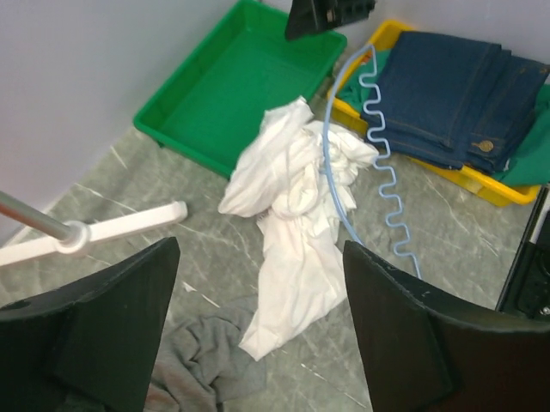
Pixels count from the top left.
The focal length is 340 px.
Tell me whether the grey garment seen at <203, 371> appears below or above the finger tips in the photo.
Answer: below
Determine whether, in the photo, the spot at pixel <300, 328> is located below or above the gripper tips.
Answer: below
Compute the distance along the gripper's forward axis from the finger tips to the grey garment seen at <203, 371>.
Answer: around 3.5 cm
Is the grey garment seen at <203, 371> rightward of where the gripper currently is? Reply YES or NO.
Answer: NO
